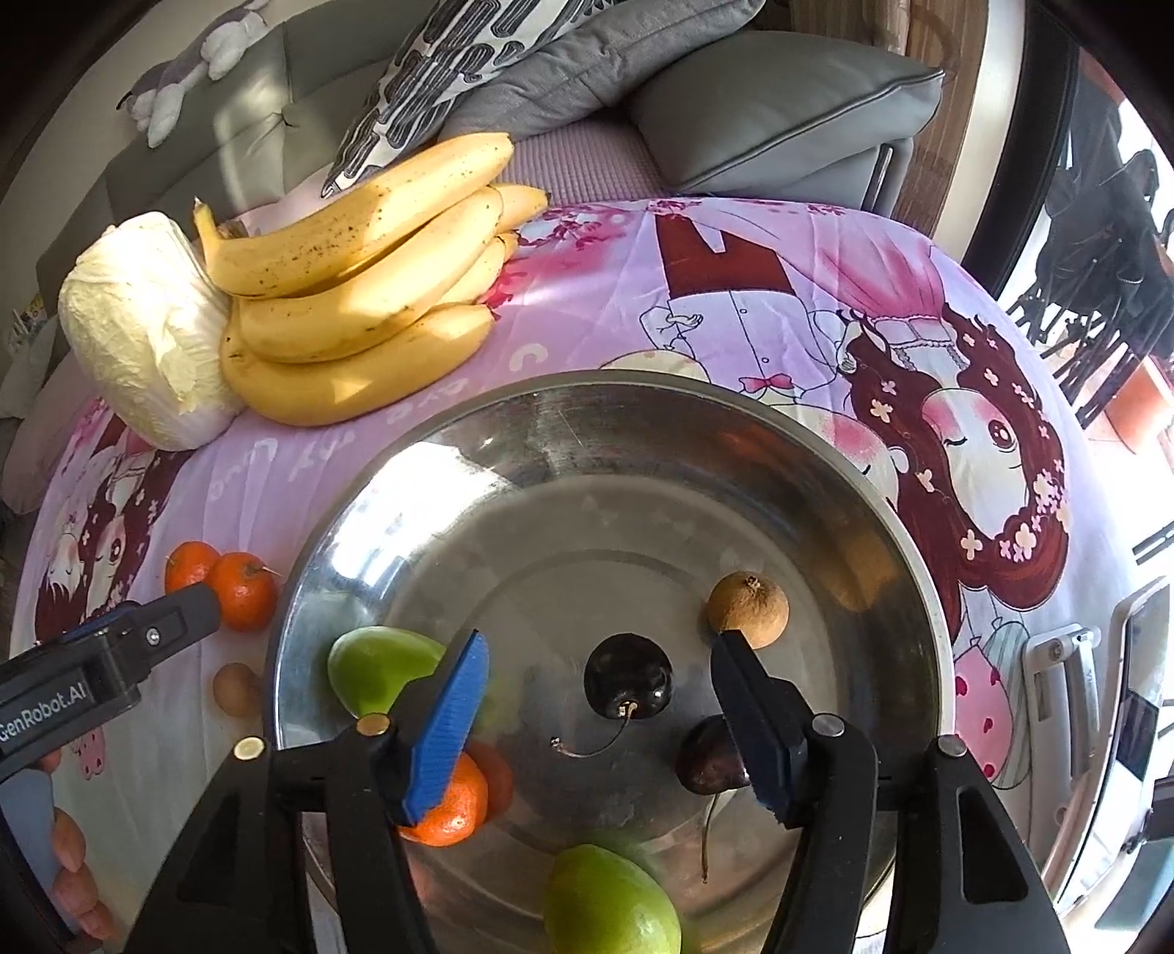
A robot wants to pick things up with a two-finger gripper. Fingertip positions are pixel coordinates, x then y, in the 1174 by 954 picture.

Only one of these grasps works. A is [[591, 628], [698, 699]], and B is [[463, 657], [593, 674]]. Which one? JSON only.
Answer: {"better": "A", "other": "finger_hits_object"}

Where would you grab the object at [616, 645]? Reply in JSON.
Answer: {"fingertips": [[558, 677], [700, 677]]}

